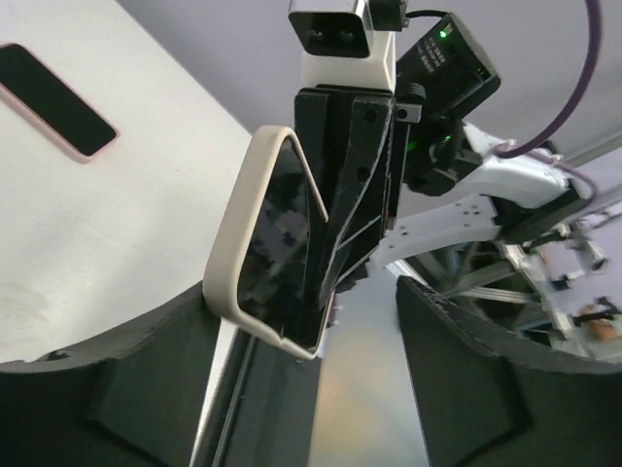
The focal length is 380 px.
Question: For the spot at pixel [198, 179] and the spot at pixel [120, 207], which is farther from the camera?
Answer: The spot at pixel [198, 179] is farther.

Question: For the spot at pixel [287, 71] and the spot at pixel [111, 160], which is farther from the camera?
Answer: The spot at pixel [287, 71] is farther.

Question: For the spot at pixel [152, 37] and the spot at pixel [149, 241], which is farther from the camera?
Answer: The spot at pixel [152, 37] is farther.

Question: What's the depth of the spot at pixel [76, 206] in this frame in inches?
Answer: Depth: 16.7 in.

Question: What's the as-the-crow-flies distance from the spot at pixel [111, 160] to the spot at pixel [149, 241] in inches?
Answer: I get 4.6 in.

Question: For the log: distance between the spot at pixel [76, 206] and the spot at pixel [152, 37] in inches?
Answer: approx 15.4 in

